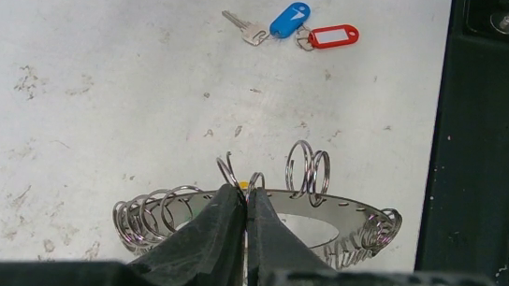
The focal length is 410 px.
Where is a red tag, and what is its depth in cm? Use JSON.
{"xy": [336, 35], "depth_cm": 37.9}
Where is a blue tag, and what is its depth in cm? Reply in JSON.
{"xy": [289, 21], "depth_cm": 38.1}
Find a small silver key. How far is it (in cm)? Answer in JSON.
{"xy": [254, 31], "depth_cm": 38.4}
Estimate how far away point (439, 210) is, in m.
0.309
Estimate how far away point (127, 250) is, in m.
0.294
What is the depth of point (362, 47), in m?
0.377
